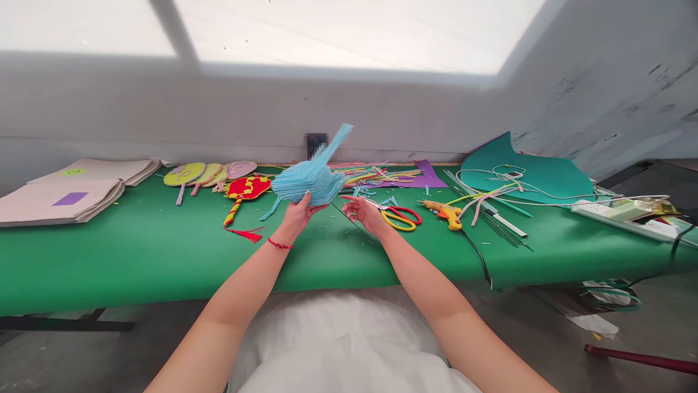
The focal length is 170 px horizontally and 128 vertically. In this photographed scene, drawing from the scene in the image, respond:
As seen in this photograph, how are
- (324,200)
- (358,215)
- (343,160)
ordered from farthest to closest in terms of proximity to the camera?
(343,160) > (358,215) > (324,200)

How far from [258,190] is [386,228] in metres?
0.420

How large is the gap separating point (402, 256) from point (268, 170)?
0.602 meters

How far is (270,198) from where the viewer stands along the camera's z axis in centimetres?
53.3

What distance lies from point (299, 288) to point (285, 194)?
28.8 centimetres

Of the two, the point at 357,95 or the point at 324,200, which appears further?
the point at 357,95

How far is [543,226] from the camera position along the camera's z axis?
0.573m

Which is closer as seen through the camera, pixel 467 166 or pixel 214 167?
pixel 214 167

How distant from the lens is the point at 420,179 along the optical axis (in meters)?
0.711

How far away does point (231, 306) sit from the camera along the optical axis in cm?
25.2

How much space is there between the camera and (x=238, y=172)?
60.7 centimetres

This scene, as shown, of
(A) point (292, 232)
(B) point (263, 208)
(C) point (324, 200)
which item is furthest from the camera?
(B) point (263, 208)

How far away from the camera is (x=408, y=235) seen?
472mm

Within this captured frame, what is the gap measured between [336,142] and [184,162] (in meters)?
0.659

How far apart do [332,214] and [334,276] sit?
0.202 m

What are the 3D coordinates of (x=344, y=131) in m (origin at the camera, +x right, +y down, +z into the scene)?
(-0.012, -0.212, 0.432)

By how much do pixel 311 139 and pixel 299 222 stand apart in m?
0.449

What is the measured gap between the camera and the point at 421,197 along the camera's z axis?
61.1cm

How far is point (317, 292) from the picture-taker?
0.375 meters

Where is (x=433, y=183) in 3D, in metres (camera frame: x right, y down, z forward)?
(0.312, -0.066, 0.697)

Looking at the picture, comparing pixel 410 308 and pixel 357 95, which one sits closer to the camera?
pixel 410 308

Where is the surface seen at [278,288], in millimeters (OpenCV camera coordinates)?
(-168, 289, 390)

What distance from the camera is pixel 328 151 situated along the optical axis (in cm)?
42.0
